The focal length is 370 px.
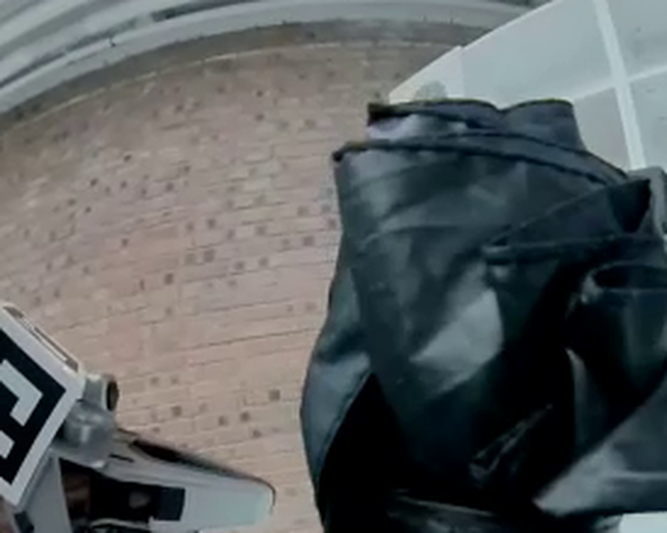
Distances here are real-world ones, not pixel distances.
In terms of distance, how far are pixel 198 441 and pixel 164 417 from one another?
15.9 centimetres

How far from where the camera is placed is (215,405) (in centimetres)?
135.5

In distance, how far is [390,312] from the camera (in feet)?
0.244

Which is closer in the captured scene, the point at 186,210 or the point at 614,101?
the point at 614,101

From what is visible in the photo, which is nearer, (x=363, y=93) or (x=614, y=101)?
(x=614, y=101)

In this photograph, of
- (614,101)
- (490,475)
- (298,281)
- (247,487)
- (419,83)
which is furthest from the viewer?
(298,281)

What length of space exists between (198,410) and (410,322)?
4.826 ft

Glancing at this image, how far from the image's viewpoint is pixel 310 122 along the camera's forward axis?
1.571 meters

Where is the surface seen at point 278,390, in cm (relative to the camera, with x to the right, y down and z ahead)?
(-21.0, 41.9, 133.2)

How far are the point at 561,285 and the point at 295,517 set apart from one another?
146.9cm

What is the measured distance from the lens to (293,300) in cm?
140.1

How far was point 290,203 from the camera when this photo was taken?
1495 mm

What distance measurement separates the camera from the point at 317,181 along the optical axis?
1.502 metres

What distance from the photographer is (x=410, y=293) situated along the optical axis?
0.073 m

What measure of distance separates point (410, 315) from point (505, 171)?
0.037 m

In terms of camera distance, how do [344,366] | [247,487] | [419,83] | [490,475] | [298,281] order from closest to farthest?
[490,475] → [344,366] → [247,487] → [419,83] → [298,281]

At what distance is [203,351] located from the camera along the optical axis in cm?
140.7

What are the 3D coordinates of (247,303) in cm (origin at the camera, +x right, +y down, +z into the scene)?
(-30.7, 12.0, 142.3)

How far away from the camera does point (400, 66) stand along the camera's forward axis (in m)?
1.597

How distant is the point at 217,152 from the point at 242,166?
0.423ft

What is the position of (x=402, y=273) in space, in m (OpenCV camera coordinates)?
(0.013, 0.001, 0.075)

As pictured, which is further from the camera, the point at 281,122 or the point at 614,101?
the point at 281,122

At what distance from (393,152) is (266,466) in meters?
1.418
